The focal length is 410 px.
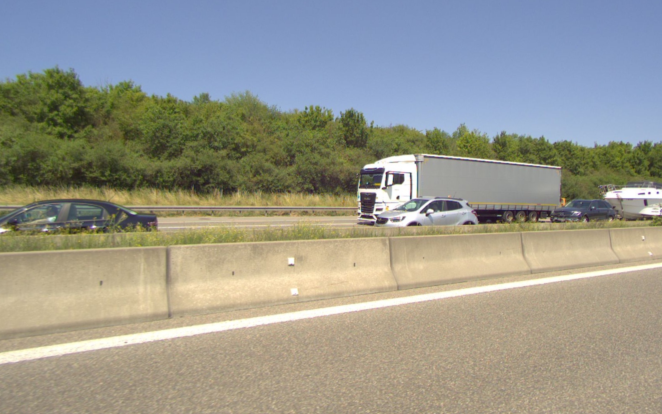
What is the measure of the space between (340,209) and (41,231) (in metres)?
28.6

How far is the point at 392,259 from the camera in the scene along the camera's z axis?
6.92m

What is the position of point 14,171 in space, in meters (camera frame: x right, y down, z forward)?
(-22.83, -2.45, 29.69)

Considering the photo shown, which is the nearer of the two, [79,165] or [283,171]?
[79,165]

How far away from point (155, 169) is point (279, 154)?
11.8 m

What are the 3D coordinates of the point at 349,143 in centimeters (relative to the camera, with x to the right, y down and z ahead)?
(221, -727, 4913)

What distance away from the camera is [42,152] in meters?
30.5

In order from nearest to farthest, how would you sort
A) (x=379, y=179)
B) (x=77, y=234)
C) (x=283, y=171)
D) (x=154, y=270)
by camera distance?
(x=154, y=270)
(x=77, y=234)
(x=379, y=179)
(x=283, y=171)

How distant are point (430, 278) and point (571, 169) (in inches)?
2944

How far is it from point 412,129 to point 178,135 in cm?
3428

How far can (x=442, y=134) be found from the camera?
183 feet

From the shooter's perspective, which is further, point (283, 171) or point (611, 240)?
point (283, 171)

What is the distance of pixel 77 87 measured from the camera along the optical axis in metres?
34.7

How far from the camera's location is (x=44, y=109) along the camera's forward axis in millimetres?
34291

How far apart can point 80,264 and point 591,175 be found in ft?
248

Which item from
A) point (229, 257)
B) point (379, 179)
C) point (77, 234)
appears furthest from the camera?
point (379, 179)

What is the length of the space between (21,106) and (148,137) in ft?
33.1

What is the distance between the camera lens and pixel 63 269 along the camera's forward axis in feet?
15.0

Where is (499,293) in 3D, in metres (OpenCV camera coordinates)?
(2.57, 1.27, 6.32)

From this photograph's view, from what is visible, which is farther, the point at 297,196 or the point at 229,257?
the point at 297,196

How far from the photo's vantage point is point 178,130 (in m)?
37.1

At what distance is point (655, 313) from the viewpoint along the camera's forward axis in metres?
5.42

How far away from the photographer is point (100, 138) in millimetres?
35564
